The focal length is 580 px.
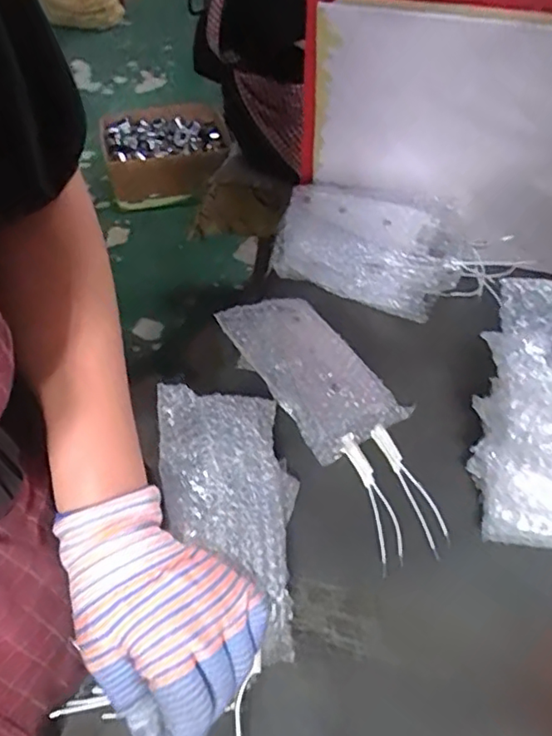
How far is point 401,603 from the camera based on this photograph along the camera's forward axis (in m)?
0.406

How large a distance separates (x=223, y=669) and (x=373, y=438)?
22.6 centimetres

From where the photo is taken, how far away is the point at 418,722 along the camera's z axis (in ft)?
1.164

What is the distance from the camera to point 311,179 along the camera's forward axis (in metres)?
0.624

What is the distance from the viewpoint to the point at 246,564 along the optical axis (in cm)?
36.2

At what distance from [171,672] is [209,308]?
1.603 m

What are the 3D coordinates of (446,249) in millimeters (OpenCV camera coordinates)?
(165, -114, 558)

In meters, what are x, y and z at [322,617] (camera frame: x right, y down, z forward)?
(0.032, 0.173, 0.395)

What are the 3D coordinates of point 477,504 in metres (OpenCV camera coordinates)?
(0.159, 0.107, 0.450)

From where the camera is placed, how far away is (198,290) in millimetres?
1879

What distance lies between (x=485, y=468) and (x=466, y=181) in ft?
1.205

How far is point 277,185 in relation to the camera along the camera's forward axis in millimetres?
1113

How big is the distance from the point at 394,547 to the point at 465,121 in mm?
441

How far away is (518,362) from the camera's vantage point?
327 mm

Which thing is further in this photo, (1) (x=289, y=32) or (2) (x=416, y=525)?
(1) (x=289, y=32)

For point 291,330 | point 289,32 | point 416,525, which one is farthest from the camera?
point 289,32

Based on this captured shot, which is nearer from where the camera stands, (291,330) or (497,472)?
(497,472)

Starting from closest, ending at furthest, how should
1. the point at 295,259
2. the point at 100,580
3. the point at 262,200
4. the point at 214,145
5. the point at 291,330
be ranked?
the point at 100,580
the point at 291,330
the point at 295,259
the point at 262,200
the point at 214,145

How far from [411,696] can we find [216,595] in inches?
6.15

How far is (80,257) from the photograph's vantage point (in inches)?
12.89

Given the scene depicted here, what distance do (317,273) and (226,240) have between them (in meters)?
1.325

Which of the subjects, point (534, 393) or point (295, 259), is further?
point (295, 259)

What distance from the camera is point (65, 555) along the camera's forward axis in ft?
1.046
